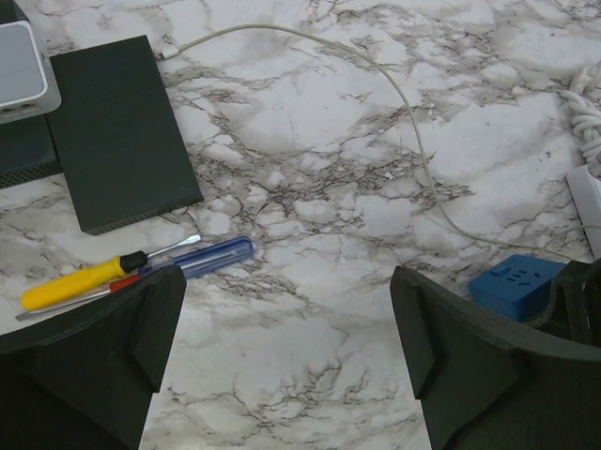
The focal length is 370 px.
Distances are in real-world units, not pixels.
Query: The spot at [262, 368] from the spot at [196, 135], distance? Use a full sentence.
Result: Measured in 3D, the distance from the spot at [262, 368] to the spot at [196, 135] is 8.8 in.
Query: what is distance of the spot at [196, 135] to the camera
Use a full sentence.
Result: From the lens, the spot at [196, 135] is about 13.7 in away.
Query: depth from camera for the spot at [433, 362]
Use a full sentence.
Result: Relative to the camera, the spot at [433, 362] sits at a depth of 4.2 in.
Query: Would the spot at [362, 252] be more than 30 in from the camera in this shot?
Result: Nope.
